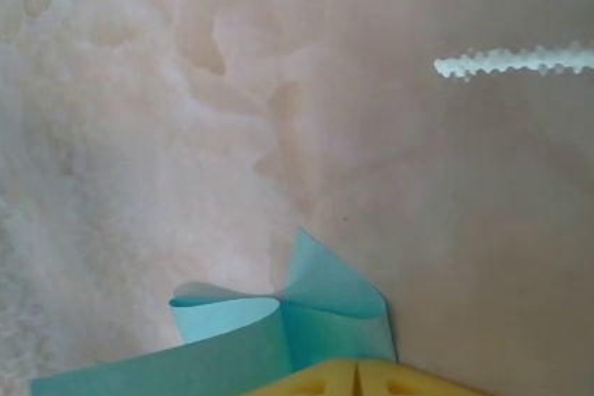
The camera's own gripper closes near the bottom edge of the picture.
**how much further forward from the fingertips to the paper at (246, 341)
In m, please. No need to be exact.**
0.01

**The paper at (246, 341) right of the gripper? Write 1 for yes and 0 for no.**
0

